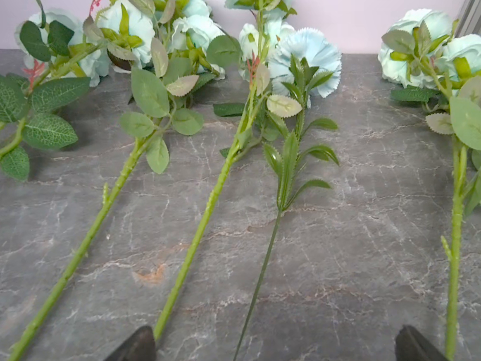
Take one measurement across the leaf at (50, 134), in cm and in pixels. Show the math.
True span ≈ 3.0 cm
Opposite edges: (50, 113), (50, 149)
Span in pixels = 149 - 113 = 36 px
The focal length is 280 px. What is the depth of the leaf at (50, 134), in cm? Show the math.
Distance from the camera = focal length · true span / span in pixels = 280 · 3.0 / 36 = 23.3 cm
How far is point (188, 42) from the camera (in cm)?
30.6
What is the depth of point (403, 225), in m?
0.209
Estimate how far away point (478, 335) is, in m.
0.162
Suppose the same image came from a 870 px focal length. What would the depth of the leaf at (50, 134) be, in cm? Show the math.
Distance from the camera = focal length · true span / span in pixels = 870 · 3.0 / 36 = 72.5 cm
